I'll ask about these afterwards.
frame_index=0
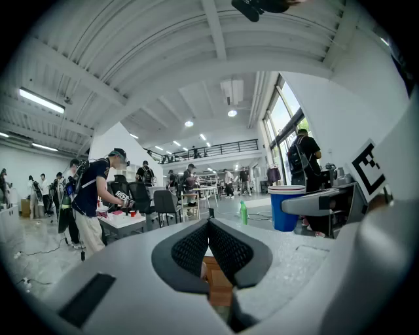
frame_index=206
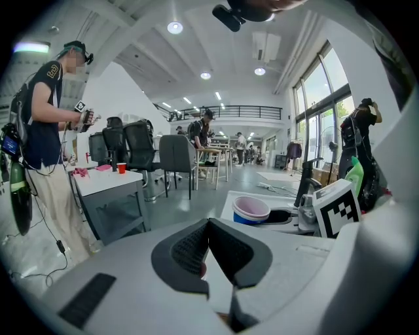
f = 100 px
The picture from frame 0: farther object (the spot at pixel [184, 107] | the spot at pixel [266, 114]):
the spot at pixel [184, 107]
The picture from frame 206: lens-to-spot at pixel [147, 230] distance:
2.1 feet
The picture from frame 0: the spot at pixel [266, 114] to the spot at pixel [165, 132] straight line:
23.0 feet
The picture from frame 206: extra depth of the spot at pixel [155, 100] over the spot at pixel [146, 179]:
13.6 feet
